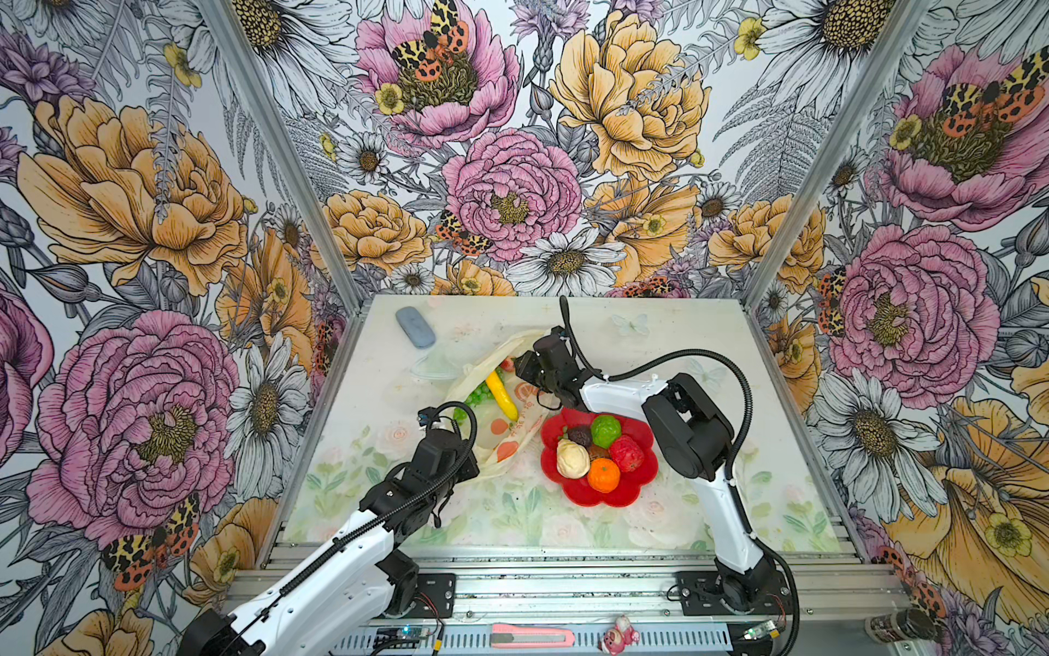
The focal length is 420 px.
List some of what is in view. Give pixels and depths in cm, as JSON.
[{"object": "pink utility knife", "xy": [504, 635], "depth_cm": 70.7}, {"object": "dark cylindrical can", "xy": [919, 624], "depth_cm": 64.2}, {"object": "blue-grey eraser block", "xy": [414, 326], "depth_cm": 113.6}, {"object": "small pink figurine", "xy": [614, 642], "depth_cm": 68.9}, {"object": "aluminium frame rail", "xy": [578, 583], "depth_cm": 78.8}]
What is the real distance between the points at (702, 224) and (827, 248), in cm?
28.4
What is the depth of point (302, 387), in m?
1.013
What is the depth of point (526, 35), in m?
0.772
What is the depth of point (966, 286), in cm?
65.3
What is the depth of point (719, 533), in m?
0.647
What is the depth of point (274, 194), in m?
0.903
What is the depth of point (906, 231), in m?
0.754
